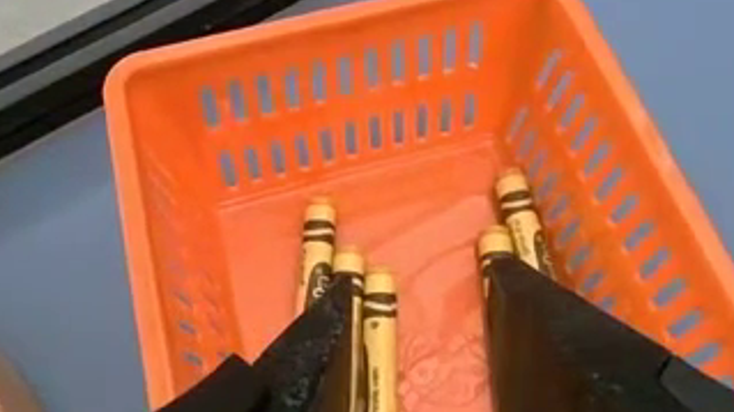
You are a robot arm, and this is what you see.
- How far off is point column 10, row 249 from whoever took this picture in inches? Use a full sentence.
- The camera sees point column 10, row 249 at a depth of 8.2 in.
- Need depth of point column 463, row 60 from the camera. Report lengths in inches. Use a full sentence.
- Point column 463, row 60 is at a depth of 7.7 in.
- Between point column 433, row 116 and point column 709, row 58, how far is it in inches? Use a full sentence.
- The Euclidean distance from point column 709, row 58 to point column 433, row 116 measures 3.9 in.
